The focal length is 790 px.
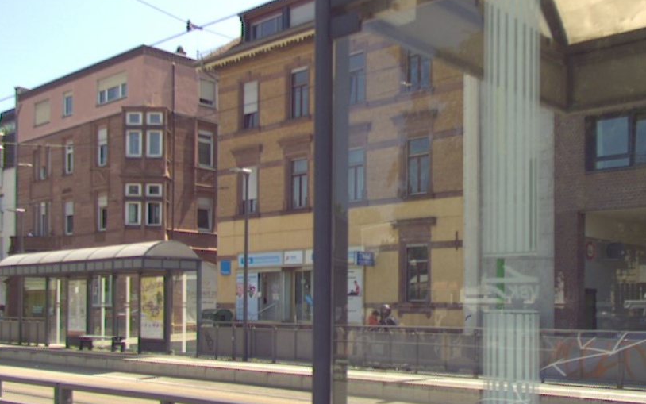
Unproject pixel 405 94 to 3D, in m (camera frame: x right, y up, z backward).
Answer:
(0.24, 0.30, -2.36)

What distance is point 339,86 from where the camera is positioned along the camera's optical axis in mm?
2587

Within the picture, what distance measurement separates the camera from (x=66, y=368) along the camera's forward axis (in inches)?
827

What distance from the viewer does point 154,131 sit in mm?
40709

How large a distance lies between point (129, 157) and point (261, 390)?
27.3m

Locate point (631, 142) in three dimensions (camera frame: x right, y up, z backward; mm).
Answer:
(9091, 1661, -23519)

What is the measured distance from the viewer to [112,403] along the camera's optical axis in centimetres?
1323

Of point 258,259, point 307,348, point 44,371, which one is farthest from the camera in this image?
point 258,259

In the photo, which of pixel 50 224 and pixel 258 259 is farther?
pixel 50 224

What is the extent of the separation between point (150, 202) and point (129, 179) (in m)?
1.51

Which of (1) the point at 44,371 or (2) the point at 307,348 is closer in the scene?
(2) the point at 307,348

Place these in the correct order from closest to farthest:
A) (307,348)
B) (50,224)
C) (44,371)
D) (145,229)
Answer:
(307,348)
(44,371)
(145,229)
(50,224)

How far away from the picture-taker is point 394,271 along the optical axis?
1135 inches

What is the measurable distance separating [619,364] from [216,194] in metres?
32.7

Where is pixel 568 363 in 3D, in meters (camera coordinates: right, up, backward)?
(4.32, -2.76, -13.65)

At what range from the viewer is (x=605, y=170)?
941 inches

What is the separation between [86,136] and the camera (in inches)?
1749

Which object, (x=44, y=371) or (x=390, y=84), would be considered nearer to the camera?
(x=390, y=84)

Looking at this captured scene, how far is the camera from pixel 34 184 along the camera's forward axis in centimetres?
4828

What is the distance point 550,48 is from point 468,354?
44.4 ft

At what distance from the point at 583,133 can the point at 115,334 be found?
1532 cm

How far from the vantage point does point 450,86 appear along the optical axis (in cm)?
225

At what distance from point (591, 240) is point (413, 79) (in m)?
24.3
